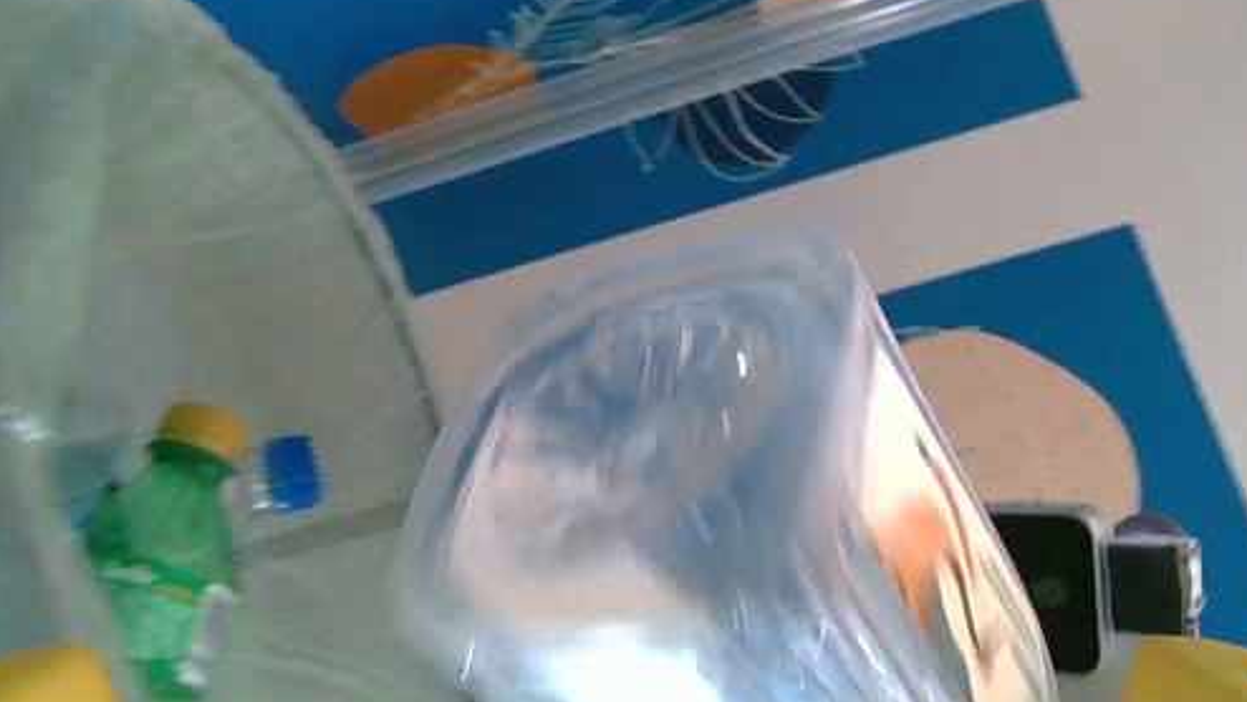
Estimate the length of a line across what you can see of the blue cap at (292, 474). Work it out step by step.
Actual span ≈ 2.9 cm
Edges: (287, 438), (298, 510)
Span in pixels = sqrt((298 - 287)^2 + (510 - 438)^2) = 73 px
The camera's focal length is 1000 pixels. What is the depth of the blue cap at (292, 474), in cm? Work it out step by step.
Distance from the camera = focal length * actual span / span in pixels = 1000 * 2.9 / 73 = 39.7 cm
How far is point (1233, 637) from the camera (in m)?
0.713
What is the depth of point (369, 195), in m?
0.891
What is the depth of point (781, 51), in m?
0.837
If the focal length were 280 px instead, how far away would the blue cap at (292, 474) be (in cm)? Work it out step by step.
Distance from the camera = focal length * actual span / span in pixels = 280 * 2.9 / 73 = 11.1 cm
